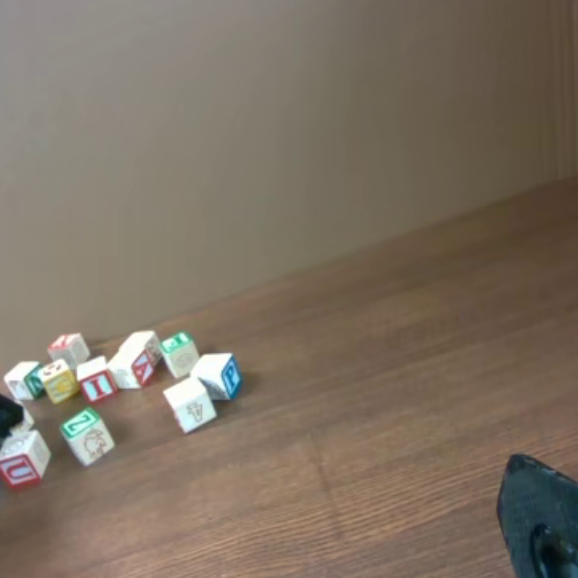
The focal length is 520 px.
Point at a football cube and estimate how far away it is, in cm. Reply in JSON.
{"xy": [23, 456], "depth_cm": 42.2}
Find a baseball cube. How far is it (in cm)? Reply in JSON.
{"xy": [84, 431], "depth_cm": 42.8}
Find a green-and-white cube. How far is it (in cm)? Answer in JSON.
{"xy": [177, 345], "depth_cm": 50.3}
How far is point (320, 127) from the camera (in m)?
0.594
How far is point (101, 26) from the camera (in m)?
0.521
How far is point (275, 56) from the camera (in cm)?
55.9
